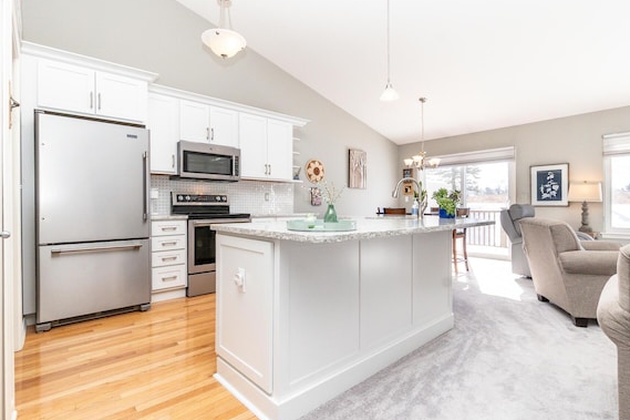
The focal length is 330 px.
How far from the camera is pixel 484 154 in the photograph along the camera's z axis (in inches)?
241

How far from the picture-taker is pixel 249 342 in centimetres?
165

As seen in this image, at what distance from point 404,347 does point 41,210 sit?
9.64 ft

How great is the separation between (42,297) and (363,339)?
256 centimetres

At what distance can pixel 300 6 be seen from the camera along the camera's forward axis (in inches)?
150

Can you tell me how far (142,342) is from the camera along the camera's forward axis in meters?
2.39

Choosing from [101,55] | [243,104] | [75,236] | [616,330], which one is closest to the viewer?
[616,330]

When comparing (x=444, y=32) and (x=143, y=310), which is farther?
(x=444, y=32)

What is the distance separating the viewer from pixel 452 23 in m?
3.64

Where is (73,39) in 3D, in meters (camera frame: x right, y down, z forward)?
(-2.48, -1.75, 3.40)

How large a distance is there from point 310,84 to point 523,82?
124 inches

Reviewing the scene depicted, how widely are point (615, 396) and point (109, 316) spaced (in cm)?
361

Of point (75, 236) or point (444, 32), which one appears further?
point (444, 32)

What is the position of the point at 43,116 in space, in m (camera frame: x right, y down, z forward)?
(-2.15, -0.74, 2.62)

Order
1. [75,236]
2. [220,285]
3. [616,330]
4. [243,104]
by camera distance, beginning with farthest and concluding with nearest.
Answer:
[243,104]
[75,236]
[220,285]
[616,330]

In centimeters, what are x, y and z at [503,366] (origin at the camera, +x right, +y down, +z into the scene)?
(115, 95, 199)

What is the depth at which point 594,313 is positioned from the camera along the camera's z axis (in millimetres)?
2570

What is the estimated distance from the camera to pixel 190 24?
4267 mm

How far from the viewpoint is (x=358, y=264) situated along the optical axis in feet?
6.08

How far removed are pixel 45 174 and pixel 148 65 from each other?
6.28 feet

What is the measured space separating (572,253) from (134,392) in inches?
129

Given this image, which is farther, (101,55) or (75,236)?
(101,55)

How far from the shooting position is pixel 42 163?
2.61 meters
